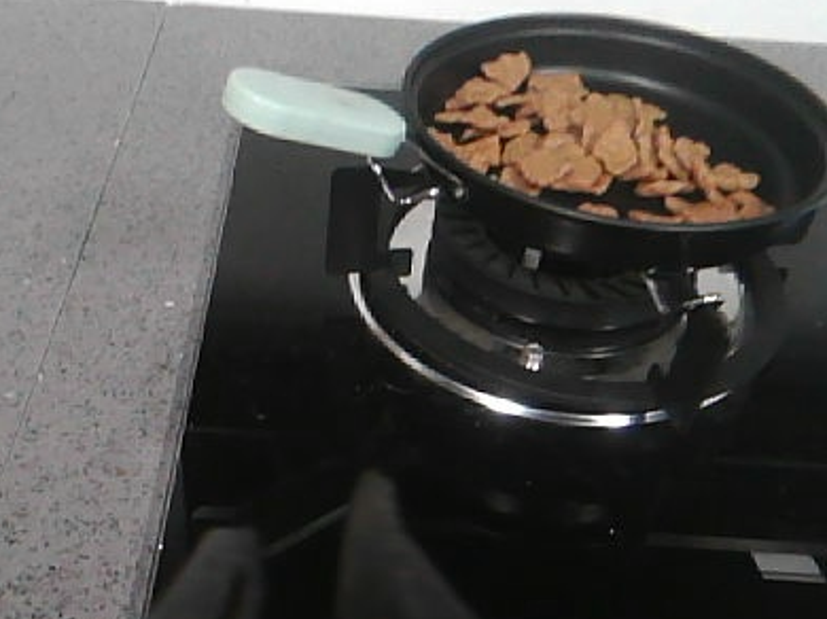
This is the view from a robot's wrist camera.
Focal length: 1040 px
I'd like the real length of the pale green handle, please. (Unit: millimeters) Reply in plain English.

63 millimeters.

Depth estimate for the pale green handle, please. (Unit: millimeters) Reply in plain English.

Its depth is about 316 millimeters.

